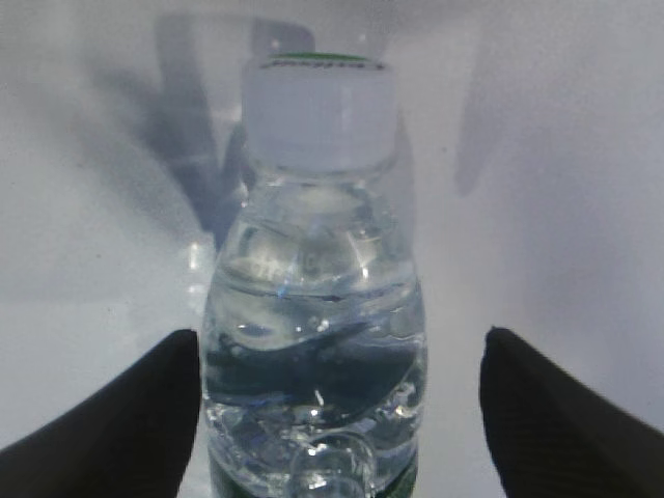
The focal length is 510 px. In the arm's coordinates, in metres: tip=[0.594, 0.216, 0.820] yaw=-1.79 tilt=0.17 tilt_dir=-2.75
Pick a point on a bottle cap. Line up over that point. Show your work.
Bottle cap: at (319, 111)
Spot straight below the gripper: (341, 366)
Offset right in the picture ≈ -0.004 m
Offset up in the picture ≈ 0.061 m
Picture right, in the arm's axes = (cos(yaw), sin(yaw)) = (cos(-1.79), sin(-1.79)) = (-0.217, -0.976)
Picture up, in the arm's axes = (-sin(yaw), cos(yaw)) = (0.976, -0.217)
Move = offset right · picture right + offset up · picture up = -0.004 · (-0.217, -0.976) + 0.061 · (0.976, -0.217) = (0.060, -0.009) m
Goal = tip + move = (0.594, 0.216) + (0.060, -0.009) = (0.654, 0.207) m
Length of the move = √(0.060² + (-0.009)²) = 0.061 m
Lined up before moving (within 0.02 m)? 0.061 ≥ 0.02, so no
